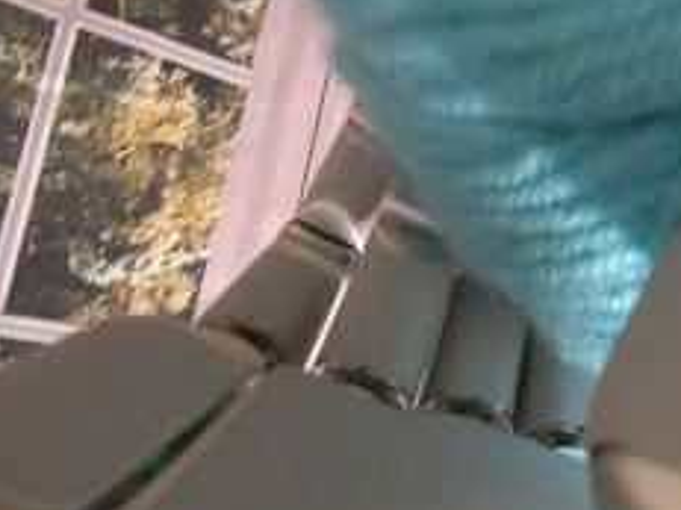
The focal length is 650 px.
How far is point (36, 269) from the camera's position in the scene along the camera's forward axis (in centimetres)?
53.1

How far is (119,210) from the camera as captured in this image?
543 millimetres

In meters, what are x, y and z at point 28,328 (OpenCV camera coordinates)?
(-0.196, 0.046, 0.530)

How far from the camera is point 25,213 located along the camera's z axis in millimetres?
529

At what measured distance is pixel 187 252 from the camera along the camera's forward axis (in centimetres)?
55.5

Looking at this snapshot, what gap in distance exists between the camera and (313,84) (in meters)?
0.58

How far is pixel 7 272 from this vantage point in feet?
1.73

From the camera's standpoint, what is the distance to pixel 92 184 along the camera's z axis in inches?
21.19

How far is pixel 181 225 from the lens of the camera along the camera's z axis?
0.55 meters

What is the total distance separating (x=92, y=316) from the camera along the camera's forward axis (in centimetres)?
53.9
